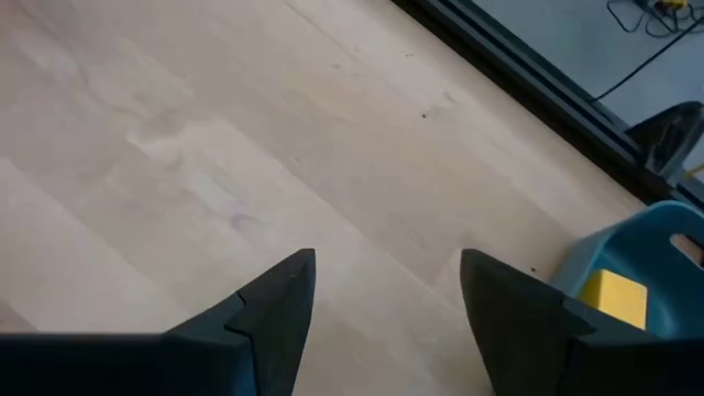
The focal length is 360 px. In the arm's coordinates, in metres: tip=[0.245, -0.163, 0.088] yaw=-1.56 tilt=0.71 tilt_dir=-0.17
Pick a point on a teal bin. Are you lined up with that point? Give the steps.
Teal bin: pixel (649, 249)
Where the gripper would land if it went straight down: (346, 288)
Gap right in the image ≈ 0.188 m
Gap up in the image ≈ 0.025 m
Image right, in the arm's axes = (cos(yaw), sin(yaw)) = (cos(-1.56), sin(-1.56)) = (0.011, -1.000)
Image up, in the arm's axes = (-sin(yaw), cos(yaw)) = (1.000, 0.011)
Move = gap right · image right + gap up · image up = 0.188 · (0.011, -1.000) + 0.025 · (1.000, 0.011) = (0.027, -0.188) m
Target = tip + move = (0.245, -0.163) + (0.027, -0.188) = (0.272, -0.351) m
Length of the move = √(0.027² + (-0.188)²) = 0.190 m
Lined up (within 0.02 m)? 0.190 ≥ 0.02, so no
